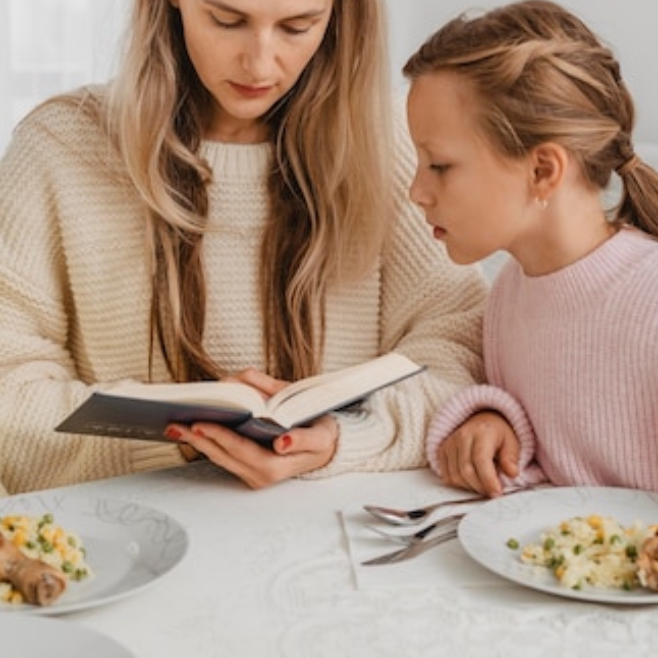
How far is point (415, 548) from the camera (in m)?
1.319
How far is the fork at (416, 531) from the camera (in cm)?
137.6
